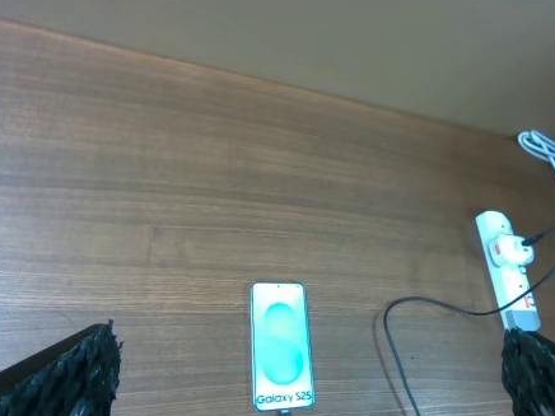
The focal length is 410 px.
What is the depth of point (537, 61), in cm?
70.3
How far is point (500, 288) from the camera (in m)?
0.665
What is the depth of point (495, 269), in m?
0.677
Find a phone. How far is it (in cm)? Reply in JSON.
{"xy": [280, 327], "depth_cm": 49.7}
